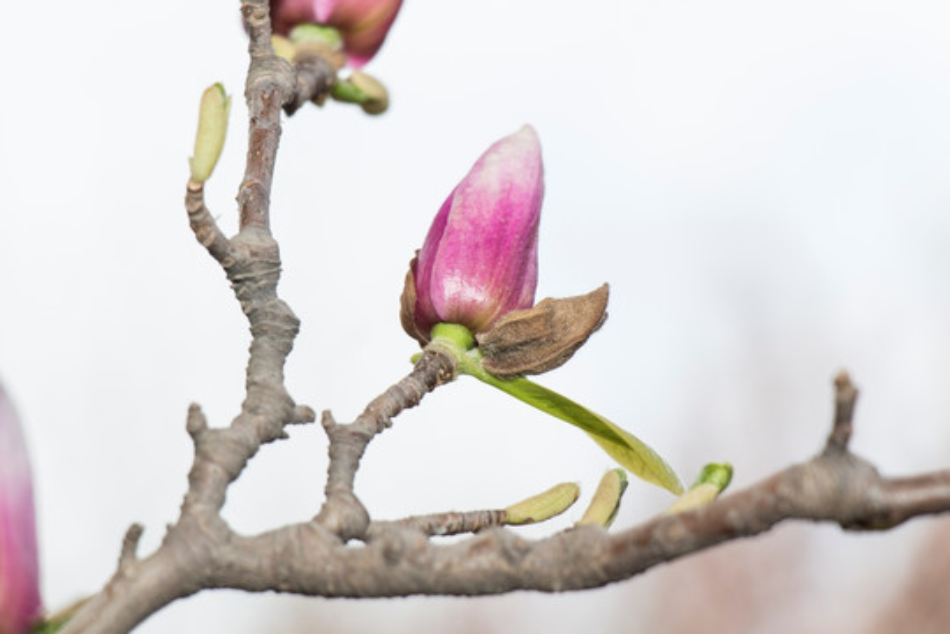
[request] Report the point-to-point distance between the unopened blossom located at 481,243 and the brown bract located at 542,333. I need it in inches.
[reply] Around 1.0 in
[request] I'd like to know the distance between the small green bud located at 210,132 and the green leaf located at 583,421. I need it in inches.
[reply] Around 4.5 in
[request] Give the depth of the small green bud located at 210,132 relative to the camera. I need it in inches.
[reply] Around 15.4 in
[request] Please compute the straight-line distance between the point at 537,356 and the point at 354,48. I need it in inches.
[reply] Around 5.6 in
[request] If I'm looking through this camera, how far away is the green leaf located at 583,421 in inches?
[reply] Around 17.4 in
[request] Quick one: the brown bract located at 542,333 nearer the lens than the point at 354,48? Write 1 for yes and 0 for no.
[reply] 1
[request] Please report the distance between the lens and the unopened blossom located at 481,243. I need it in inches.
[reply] Around 17.4 in
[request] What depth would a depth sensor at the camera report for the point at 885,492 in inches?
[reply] Around 12.3 in
